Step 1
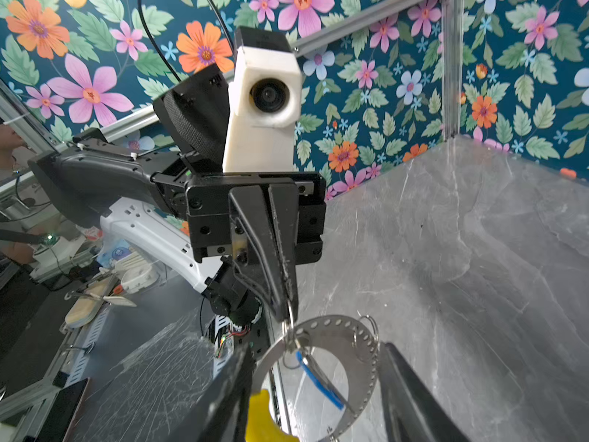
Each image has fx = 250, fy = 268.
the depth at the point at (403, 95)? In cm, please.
About 72.3 centimetres.
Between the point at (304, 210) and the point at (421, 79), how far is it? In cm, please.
About 74.7 centimetres.
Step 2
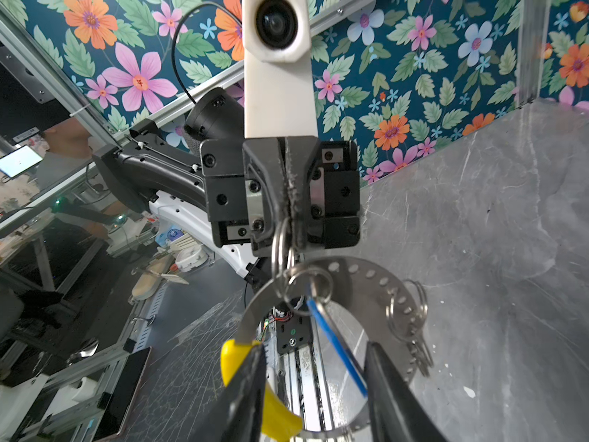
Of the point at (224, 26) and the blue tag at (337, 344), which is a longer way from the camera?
The point at (224, 26).
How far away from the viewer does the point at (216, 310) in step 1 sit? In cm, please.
About 48.5 centimetres.
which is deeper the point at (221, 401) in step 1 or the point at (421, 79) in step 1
The point at (421, 79) in step 1.
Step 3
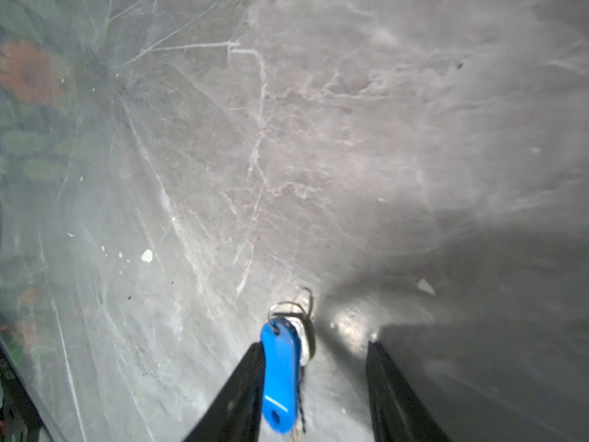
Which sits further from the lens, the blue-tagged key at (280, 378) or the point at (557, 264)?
The blue-tagged key at (280, 378).
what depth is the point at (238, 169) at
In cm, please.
About 13.5 centimetres.
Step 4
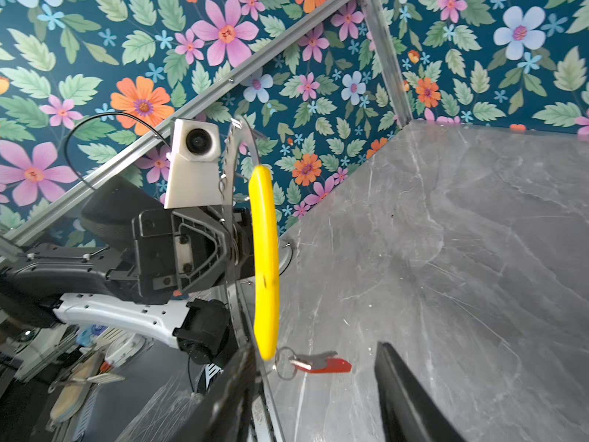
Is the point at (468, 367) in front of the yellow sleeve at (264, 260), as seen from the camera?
No.
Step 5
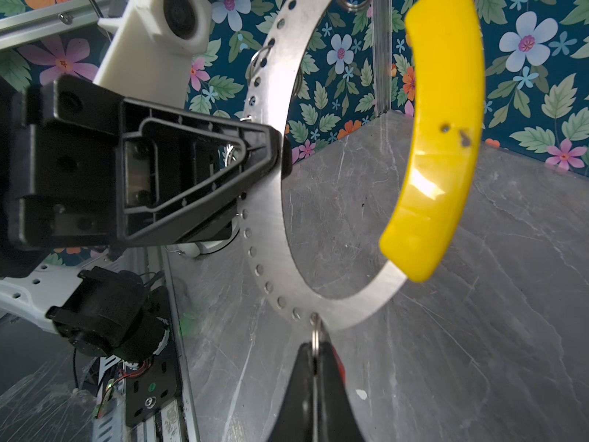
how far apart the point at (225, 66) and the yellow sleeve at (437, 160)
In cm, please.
About 61.3 centimetres.
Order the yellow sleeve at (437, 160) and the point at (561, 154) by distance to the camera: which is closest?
The yellow sleeve at (437, 160).
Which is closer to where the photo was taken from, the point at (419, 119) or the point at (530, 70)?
The point at (419, 119).
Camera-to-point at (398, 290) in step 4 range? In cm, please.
About 42.7 centimetres.
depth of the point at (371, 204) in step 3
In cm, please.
About 9.8 centimetres.
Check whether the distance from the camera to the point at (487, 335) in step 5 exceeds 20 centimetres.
Yes.
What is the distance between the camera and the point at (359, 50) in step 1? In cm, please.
About 63.6 centimetres.
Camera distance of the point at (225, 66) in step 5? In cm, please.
About 55.9 centimetres.
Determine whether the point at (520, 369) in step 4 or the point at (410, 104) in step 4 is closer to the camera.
The point at (520, 369) in step 4.
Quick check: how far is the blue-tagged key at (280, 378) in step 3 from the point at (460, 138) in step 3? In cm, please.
About 11.9 centimetres.
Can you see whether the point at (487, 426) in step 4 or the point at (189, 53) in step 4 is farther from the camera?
The point at (189, 53) in step 4.
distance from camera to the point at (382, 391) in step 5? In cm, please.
About 29.2 centimetres.
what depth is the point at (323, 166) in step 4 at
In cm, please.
About 80.9 centimetres.
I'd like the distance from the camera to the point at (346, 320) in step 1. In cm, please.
About 12.2 centimetres.
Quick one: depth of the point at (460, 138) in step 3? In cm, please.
About 8.1 centimetres.
